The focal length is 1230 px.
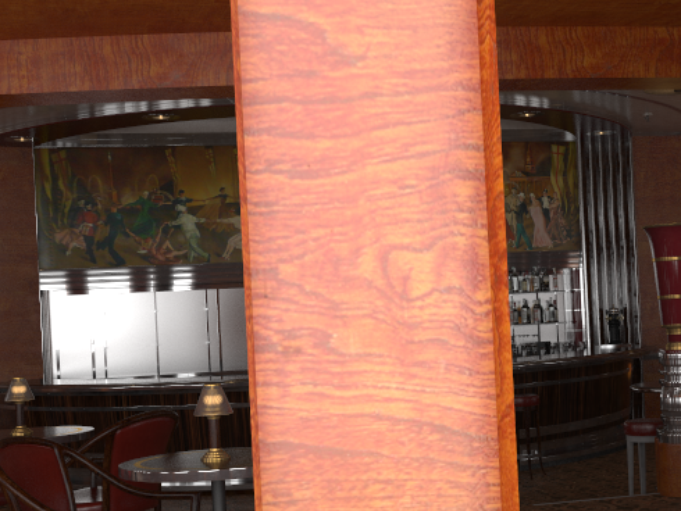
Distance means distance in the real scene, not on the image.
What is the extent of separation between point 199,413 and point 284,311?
2044 millimetres

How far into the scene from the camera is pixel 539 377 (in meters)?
11.9

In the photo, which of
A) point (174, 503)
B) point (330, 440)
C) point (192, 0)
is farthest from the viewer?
point (174, 503)

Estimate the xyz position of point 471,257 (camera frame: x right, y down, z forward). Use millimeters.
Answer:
(232, 4, 2164)

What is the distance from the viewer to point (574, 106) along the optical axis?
12594mm

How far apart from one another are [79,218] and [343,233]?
12.0 m

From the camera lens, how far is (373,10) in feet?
7.15

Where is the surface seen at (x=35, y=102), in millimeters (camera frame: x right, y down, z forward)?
(-1159, -584, 4861)

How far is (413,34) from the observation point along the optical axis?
7.15 ft

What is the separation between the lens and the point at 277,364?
7.03 ft

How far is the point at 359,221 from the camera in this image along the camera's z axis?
7.09 feet

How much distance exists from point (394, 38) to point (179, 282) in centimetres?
1191

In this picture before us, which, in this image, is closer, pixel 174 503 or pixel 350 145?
pixel 350 145

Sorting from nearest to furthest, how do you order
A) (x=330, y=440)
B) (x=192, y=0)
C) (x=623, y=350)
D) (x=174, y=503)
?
(x=330, y=440)
(x=192, y=0)
(x=174, y=503)
(x=623, y=350)

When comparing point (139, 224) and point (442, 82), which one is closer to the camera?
point (442, 82)

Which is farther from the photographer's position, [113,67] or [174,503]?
[174,503]

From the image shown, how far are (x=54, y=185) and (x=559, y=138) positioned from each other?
5.84 metres

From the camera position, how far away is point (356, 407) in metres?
2.14

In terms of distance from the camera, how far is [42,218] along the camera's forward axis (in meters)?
13.7

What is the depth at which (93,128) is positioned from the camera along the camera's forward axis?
1253 cm

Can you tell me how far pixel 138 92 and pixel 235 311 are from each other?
960 centimetres

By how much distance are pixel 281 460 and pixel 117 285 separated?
11.9 metres

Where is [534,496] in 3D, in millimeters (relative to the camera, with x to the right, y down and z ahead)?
(1596, 1990, 10008)
